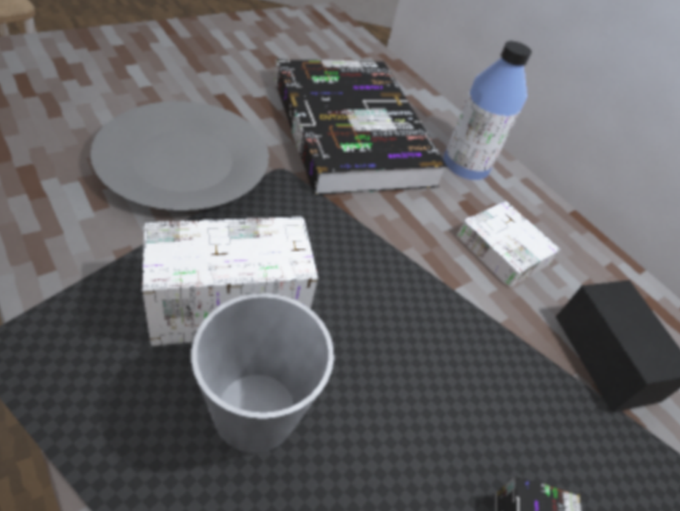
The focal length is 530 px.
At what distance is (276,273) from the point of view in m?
0.406

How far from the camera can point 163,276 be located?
387 mm

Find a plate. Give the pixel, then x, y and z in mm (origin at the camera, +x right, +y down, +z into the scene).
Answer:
(179, 155), at (-176, -110, 580)

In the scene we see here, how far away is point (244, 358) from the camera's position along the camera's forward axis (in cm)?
41.1

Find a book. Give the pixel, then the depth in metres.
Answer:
(355, 128), 0.623 metres

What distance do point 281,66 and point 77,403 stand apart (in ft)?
1.547

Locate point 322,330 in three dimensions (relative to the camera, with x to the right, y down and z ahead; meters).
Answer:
(-0.012, 0.051, 0.364)

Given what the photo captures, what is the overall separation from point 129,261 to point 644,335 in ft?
1.511

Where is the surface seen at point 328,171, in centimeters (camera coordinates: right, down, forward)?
(-1.2, -9.1, 56.3)

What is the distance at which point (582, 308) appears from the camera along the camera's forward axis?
490 millimetres

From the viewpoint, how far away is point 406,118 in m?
0.655

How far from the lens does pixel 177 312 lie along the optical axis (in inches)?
16.01

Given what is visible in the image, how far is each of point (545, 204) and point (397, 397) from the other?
343mm

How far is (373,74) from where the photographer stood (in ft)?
2.336

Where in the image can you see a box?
(220, 269)

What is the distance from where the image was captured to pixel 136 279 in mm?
472
